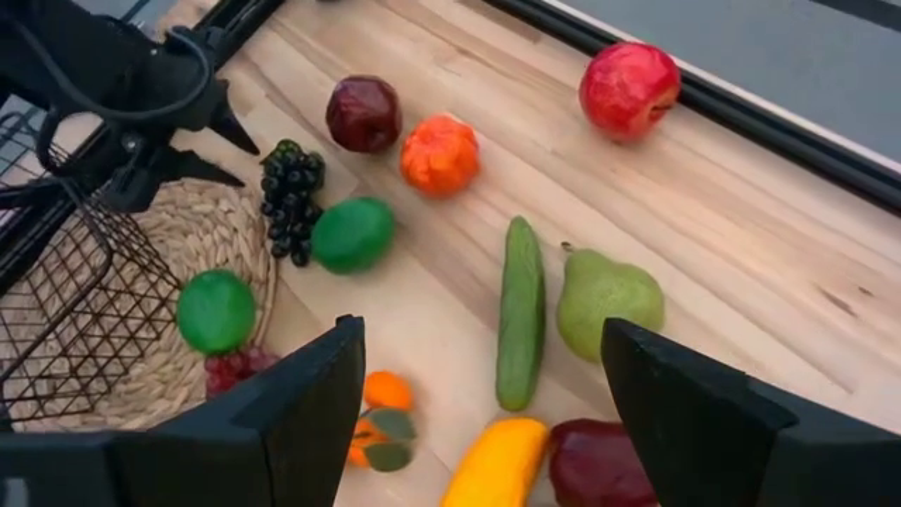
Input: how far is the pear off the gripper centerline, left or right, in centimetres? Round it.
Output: right 11 centimeters
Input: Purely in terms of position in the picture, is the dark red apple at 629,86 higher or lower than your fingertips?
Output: higher
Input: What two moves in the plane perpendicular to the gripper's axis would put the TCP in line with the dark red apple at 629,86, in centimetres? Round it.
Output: right 14 centimeters, up 6 centimeters
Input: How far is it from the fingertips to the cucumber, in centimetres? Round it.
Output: 27 centimeters
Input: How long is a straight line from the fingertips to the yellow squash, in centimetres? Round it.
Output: 26 centimeters
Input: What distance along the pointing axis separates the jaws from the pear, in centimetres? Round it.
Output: 20 centimeters
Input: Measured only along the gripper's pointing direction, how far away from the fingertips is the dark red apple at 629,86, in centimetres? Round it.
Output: 30 centimeters
